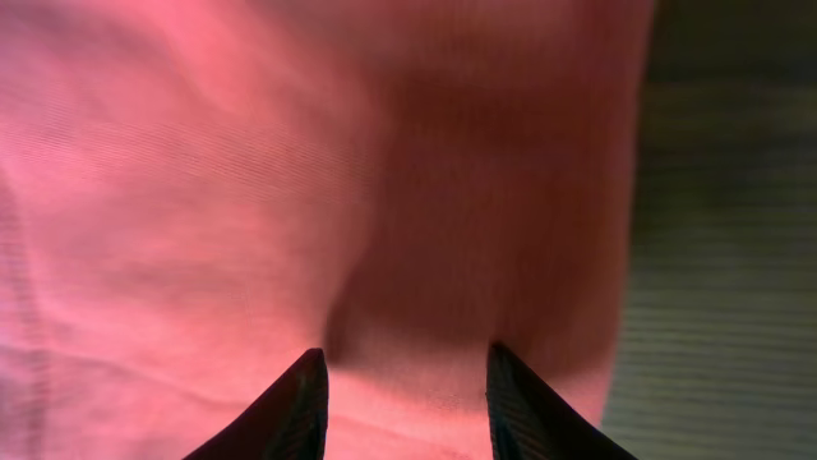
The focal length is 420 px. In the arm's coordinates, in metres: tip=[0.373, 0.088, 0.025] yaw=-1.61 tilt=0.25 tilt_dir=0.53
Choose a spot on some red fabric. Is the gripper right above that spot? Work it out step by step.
Red fabric: at (310, 173)
Going straight down, the gripper lands at: (416, 331)
Error right in the image: about -0.031 m
Error up in the image: about 0.044 m
Image right, in the arm's axes = (cos(yaw), sin(yaw)) = (cos(-1.61), sin(-1.61)) = (-0.039, -0.999)
Image up, in the arm's axes = (-sin(yaw), cos(yaw)) = (0.999, -0.039)
Move = error right * image right + error up * image up = -0.031 * (-0.039, -0.999) + 0.044 * (0.999, -0.039) = (0.045, 0.029) m
Target = tip + move = (0.373, 0.088) + (0.045, 0.029) = (0.418, 0.117) m
Distance to move = sqrt(0.045^2 + 0.029^2) = 0.054 m
Lined up (within 0.02 m)? 0.054 >= 0.02, so no
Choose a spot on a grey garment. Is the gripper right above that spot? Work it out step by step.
Grey garment: at (712, 398)
Going straight down, the gripper lands at: (416, 331)
Error right in the image: about 0.087 m
Error up in the image: about -0.021 m
Image right, in the arm's axes = (cos(yaw), sin(yaw)) = (cos(-1.61), sin(-1.61)) = (-0.039, -0.999)
Image up, in the arm's axes = (-sin(yaw), cos(yaw)) = (0.999, -0.039)
Move = error right * image right + error up * image up = 0.087 * (-0.039, -0.999) + (-0.021) * (0.999, -0.039) = (-0.024, -0.086) m
Target = tip + move = (0.373, 0.088) + (-0.024, -0.086) = (0.349, 0.002) m
Distance to move = sqrt((-0.024)^2 + (-0.086)^2) = 0.089 m
Lined up (within 0.02 m)? 0.089 >= 0.02, so no
